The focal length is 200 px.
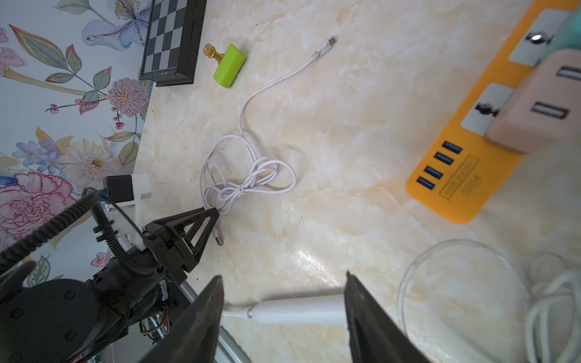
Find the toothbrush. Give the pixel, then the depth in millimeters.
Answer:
[298, 310], 230 millimeters

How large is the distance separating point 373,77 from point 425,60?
0.046m

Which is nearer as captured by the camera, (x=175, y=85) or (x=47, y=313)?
(x=47, y=313)

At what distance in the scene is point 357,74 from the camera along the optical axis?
9.06 inches

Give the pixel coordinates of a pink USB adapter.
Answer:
[540,110]

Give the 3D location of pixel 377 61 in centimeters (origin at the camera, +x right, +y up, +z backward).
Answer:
(10.1, 11.4, -21.9)

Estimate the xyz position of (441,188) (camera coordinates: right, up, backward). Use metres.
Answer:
(0.121, -0.010, -0.155)

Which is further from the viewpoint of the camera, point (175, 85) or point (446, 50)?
point (175, 85)

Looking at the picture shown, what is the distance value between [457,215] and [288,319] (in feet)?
0.650

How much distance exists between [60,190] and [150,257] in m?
0.449

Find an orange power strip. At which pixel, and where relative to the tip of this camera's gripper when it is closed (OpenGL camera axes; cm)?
[455, 175], offset (12.8, 4.9, -5.7)

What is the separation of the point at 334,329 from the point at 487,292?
0.471 ft

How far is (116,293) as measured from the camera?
0.219m

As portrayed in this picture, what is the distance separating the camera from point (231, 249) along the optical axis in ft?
1.051

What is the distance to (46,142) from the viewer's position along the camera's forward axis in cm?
44.6

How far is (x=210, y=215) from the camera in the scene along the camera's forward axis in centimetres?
30.9

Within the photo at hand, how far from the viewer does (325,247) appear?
0.777 feet

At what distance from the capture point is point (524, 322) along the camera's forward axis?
5.91 inches

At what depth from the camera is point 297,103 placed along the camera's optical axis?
0.272 meters

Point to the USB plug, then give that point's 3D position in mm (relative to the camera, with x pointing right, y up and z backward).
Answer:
(219, 240), at (-104, -100, -328)
